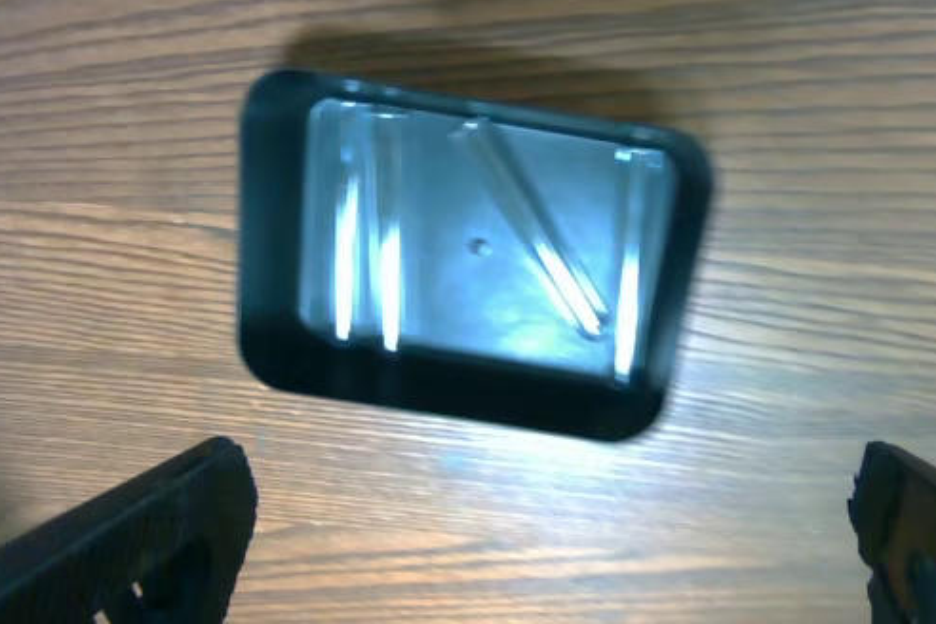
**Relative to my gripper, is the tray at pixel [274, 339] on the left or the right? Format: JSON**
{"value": "left"}

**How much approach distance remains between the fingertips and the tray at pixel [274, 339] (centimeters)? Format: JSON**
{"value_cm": 16.1}

